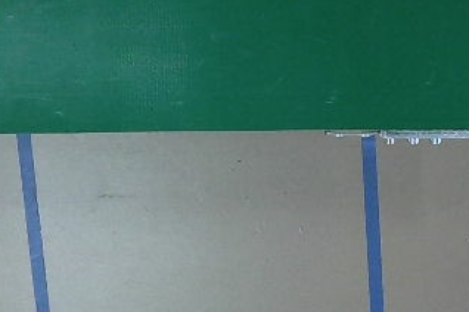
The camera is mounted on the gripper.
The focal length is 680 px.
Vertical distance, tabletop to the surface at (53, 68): 3 inches
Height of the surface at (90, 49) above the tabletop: 3 inches
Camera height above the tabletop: 19 inches
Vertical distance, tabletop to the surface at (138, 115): 3 inches
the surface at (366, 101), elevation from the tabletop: 3 inches
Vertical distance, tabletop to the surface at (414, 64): 3 inches
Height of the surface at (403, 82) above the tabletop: 3 inches
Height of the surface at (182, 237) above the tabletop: 0 inches
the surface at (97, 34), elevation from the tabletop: 3 inches
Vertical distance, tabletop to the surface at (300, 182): 0 inches
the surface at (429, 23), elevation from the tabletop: 3 inches
